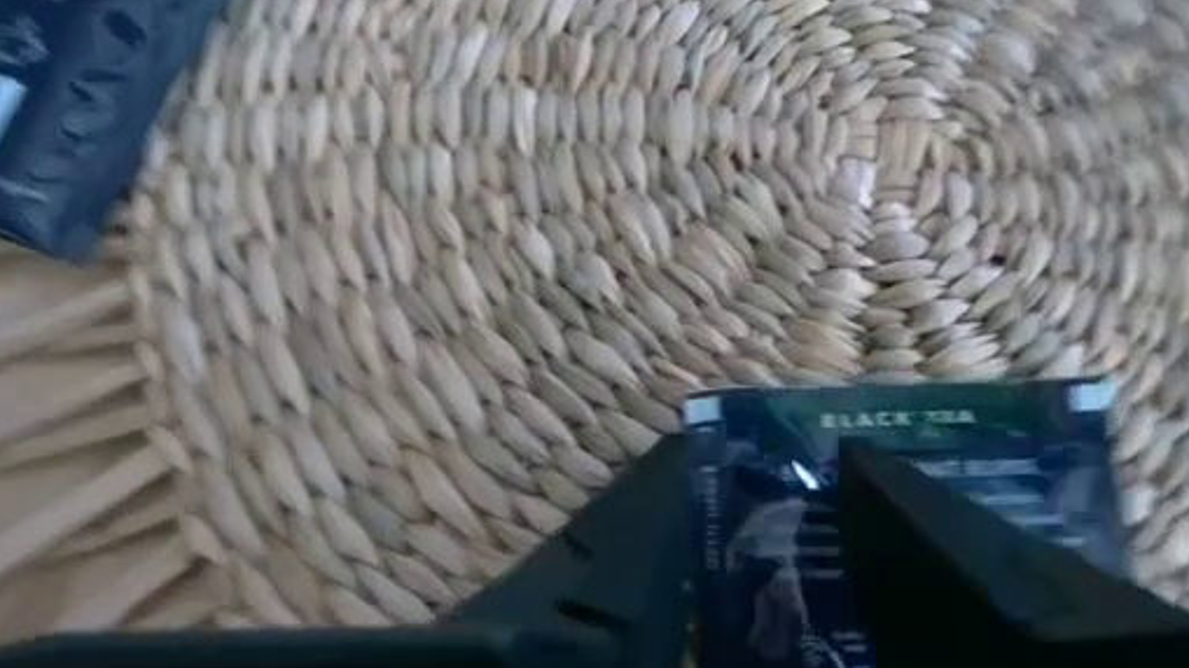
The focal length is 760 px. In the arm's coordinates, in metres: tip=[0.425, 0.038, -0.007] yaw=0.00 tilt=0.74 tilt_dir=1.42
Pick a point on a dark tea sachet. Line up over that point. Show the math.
Dark tea sachet: at (1017, 496)
Where the gripper would land: (776, 466)
Gap right in the picture ≈ 0.027 m
Gap up in the picture ≈ -0.006 m
Picture right, in the arm's axes = (cos(yaw), sin(yaw)) = (cos(0.00), sin(0.00)) = (1.000, 0.000)
Picture up, in the arm's axes = (-sin(yaw), cos(yaw)) = (0.000, 1.000)
Move = gap right · picture right + gap up · picture up = 0.027 · (1.000, 0.000) + (-0.006) · (0.000, 1.000) = (0.027, -0.006) m
Target = tip + move = (0.425, 0.038) + (0.027, -0.006) = (0.452, 0.032) m
Length of the move = √(0.027² + (-0.006)²) = 0.028 m
Already lined up (within 0.02 m)? 0.028 ≥ 0.02, so no
